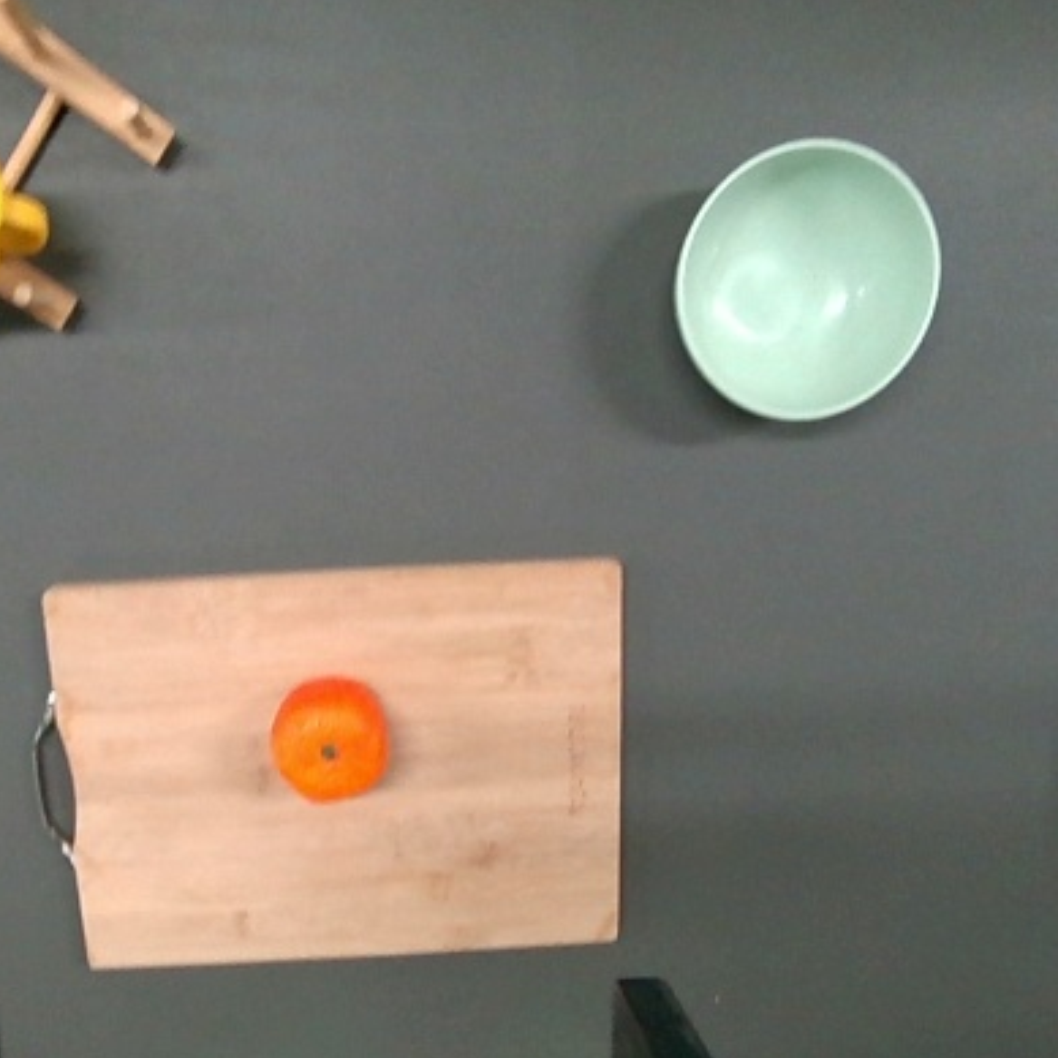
Relative to the mint-green bowl @ [811, 251], is steering to the left a move away from or toward it?
a: away from
b: toward
Answer:
a
Where would you grab the mint-green bowl @ [811, 251], its left or right side, to pull it in toward the middle of the image?
a: right
b: left
Answer:
b
